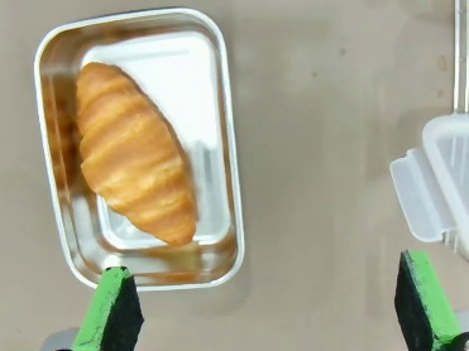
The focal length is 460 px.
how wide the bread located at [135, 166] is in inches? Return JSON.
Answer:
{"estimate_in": 2.7}
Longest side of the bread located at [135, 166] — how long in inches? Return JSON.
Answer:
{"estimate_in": 5.6}
